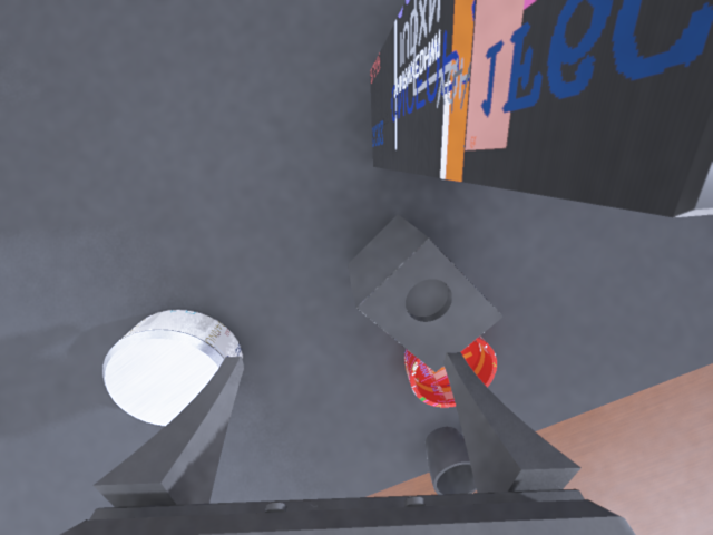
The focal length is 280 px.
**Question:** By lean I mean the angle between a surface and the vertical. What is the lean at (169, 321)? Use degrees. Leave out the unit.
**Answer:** 0

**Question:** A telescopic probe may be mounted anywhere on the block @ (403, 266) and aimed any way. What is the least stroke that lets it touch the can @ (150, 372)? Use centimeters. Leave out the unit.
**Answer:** 10.5

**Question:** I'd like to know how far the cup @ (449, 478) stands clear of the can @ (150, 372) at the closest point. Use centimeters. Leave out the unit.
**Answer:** 19.5

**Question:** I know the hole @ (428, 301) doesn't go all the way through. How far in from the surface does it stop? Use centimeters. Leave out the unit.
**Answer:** 0.6

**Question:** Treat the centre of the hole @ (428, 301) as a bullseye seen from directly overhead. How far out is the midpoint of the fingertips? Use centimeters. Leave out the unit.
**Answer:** 5.0

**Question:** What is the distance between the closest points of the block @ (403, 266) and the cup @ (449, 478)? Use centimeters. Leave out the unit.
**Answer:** 13.4

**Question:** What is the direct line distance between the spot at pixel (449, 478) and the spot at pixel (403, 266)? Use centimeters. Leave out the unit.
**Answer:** 25.9

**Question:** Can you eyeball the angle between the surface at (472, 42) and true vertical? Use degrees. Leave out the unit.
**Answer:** 0

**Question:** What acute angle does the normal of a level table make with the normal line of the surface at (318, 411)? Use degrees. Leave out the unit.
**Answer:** 0

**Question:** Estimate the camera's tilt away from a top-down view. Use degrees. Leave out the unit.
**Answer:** 22

